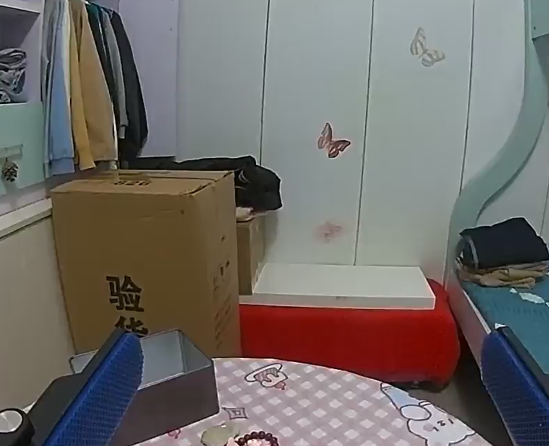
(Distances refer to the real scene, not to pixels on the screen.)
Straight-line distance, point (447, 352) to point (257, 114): 4 ft.
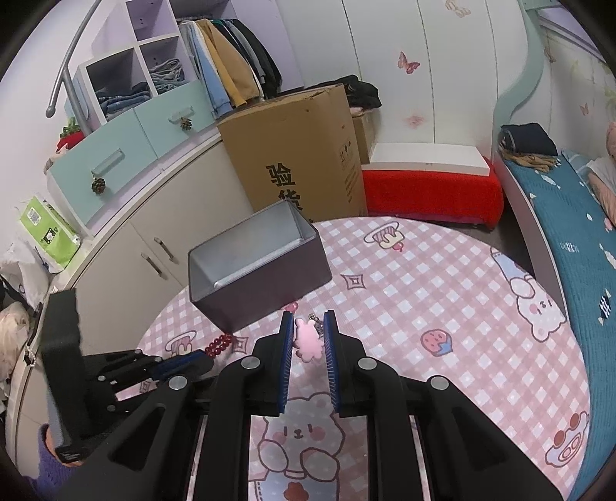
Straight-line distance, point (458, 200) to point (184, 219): 4 ft.
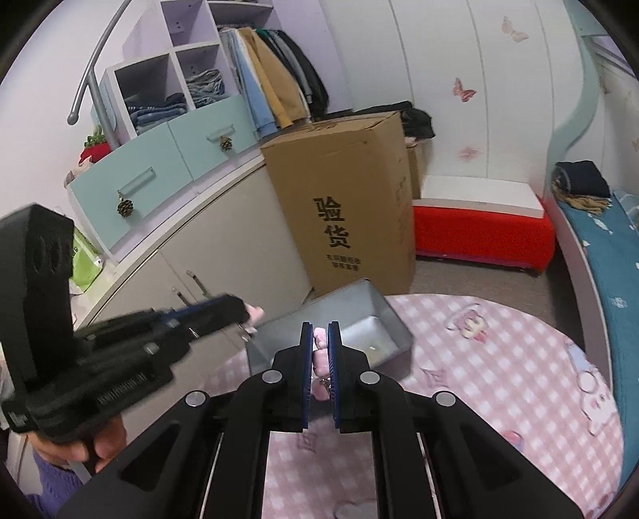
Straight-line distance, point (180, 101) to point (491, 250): 5 ft.
